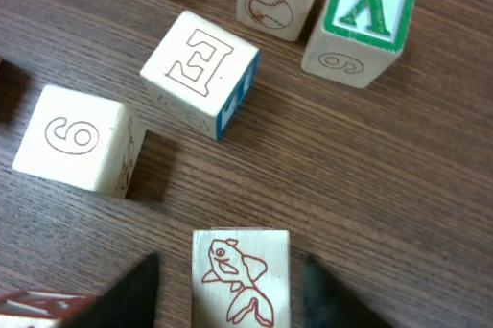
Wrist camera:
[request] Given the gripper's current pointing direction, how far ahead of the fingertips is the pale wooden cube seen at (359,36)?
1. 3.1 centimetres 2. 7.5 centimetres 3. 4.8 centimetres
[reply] 3
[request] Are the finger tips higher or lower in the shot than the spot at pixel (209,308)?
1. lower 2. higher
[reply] 2
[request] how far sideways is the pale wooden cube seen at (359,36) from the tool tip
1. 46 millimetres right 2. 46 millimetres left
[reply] 1
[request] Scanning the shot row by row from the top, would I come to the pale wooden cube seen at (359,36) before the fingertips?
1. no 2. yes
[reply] 2
